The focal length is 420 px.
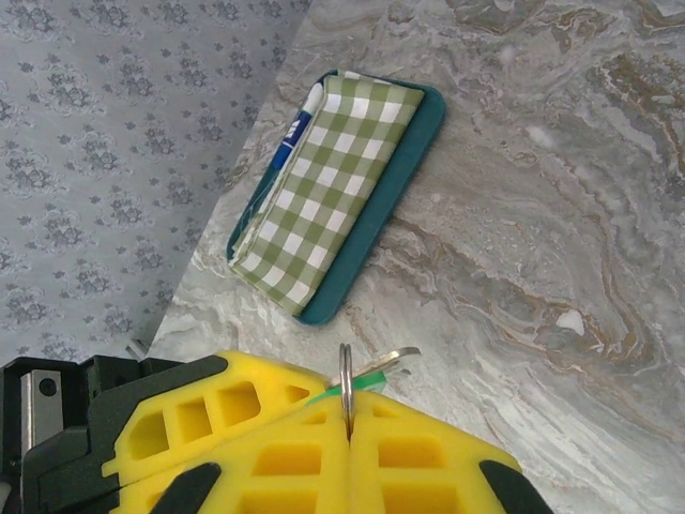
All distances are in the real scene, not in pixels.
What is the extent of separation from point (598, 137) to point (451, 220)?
5.85 inches

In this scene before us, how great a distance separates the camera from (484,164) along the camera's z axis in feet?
1.395

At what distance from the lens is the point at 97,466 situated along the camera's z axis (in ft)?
0.350

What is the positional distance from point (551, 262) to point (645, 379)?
0.365 feet

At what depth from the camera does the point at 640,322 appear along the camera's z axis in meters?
0.316

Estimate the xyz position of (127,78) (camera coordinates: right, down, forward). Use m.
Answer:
(-0.297, -0.246, 0.569)

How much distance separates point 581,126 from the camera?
38.1 centimetres

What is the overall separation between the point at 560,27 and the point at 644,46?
8.4 centimetres

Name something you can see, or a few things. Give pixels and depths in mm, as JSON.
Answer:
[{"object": "smooth marbled desk", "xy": [535, 214], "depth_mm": 382}]

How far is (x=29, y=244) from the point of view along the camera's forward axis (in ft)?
1.785

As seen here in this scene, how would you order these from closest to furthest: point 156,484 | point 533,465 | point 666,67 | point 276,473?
point 276,473
point 156,484
point 533,465
point 666,67

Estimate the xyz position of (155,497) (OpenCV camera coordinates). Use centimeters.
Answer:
(-4.6, 5.9, 10.2)

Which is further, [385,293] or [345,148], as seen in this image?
[345,148]

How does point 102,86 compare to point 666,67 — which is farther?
point 102,86

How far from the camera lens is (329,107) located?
0.562 metres

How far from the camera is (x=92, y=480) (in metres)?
0.105

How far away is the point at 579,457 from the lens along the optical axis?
314 millimetres

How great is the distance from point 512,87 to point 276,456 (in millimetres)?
457
